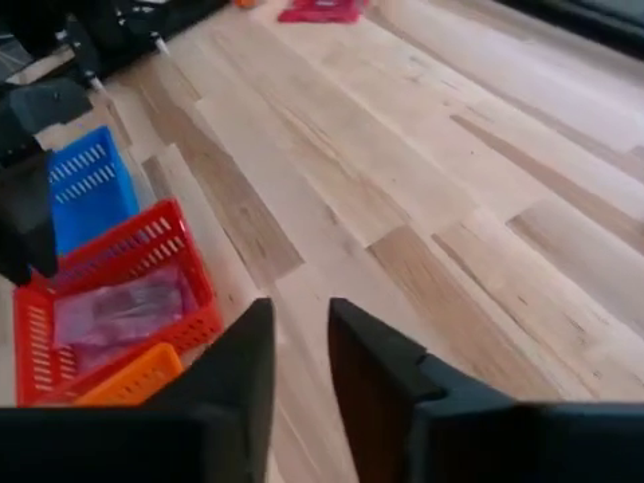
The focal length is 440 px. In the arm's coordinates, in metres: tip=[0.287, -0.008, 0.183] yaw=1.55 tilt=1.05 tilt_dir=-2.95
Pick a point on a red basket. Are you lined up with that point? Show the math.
Red basket: at (144, 243)
Going straight down, the gripper lands at: (392, 463)
Error right in the picture ≈ -0.173 m
Error up in the picture ≈ 0.170 m
Picture right, in the arm's axes = (cos(yaw), sin(yaw)) = (cos(1.55), sin(1.55)) = (0.021, 1.000)
Picture up, in the arm's axes = (-sin(yaw), cos(yaw)) = (-1.000, 0.021)
Move = error right × picture right + error up × picture up = -0.173 × (0.021, 1.000) + 0.170 × (-1.000, 0.021) = (-0.174, -0.169) m
New position = tip + move = (0.287, -0.008) + (-0.174, -0.169) = (0.113, -0.177) m
Distance to move = √((-0.174)² + (-0.169)²) = 0.243 m
Lined up (within 0.02 m)? 0.243 ≥ 0.02, so no
